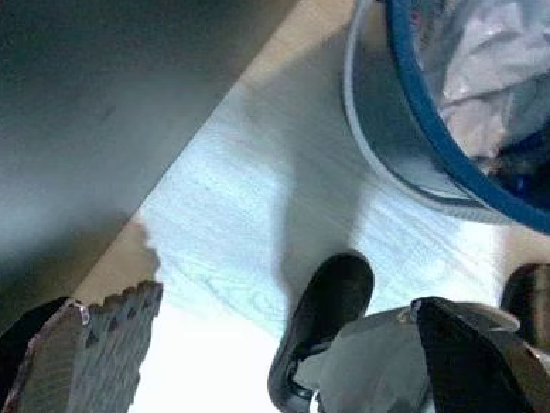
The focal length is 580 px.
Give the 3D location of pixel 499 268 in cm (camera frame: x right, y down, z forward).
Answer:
(23.4, 6.5, 63.2)

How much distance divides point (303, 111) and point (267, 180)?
0.082m

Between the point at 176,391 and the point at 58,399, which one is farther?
the point at 176,391

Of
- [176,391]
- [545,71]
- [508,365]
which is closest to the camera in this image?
[508,365]

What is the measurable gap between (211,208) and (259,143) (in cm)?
8.5

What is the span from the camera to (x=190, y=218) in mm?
604

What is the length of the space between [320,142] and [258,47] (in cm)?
11.7

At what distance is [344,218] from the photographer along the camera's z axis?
24.49 inches

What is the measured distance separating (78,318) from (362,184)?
0.531 m

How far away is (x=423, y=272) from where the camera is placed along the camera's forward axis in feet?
2.046

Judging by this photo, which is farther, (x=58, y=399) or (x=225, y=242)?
(x=225, y=242)

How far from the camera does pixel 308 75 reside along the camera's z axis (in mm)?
617

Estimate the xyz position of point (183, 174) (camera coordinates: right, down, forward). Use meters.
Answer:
(-0.098, -0.034, 0.606)

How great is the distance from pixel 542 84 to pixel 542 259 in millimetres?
209

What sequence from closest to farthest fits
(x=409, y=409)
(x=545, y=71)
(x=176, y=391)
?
1. (x=409, y=409)
2. (x=545, y=71)
3. (x=176, y=391)

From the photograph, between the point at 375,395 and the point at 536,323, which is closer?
the point at 375,395

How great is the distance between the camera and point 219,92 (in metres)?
0.565

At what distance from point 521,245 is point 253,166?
292mm

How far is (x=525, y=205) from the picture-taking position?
39.6 cm

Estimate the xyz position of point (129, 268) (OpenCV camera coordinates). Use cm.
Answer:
(-15.6, 6.6, 60.2)

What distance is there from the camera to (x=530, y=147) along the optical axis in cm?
58.7

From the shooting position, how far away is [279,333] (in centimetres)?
61.2

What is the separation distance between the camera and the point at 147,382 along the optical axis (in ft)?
1.968
